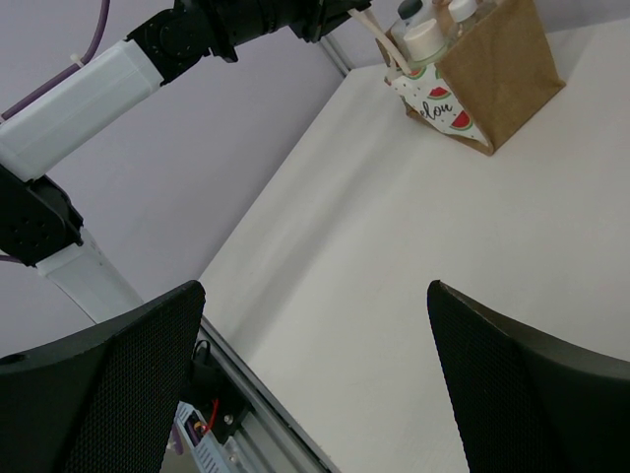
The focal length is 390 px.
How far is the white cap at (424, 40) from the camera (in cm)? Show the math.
Real size ≈ 4.5 cm
Opposite edges: (408, 48), (441, 33)
Apparent size = sqrt((441 - 408)^2 + (48 - 33)^2) = 36 px
Distance = focal length * real size / apparent size = 390 * 4.5 / 36 = 48.8 cm
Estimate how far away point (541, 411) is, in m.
0.071
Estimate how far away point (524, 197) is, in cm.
47.2
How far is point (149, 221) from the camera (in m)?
0.824
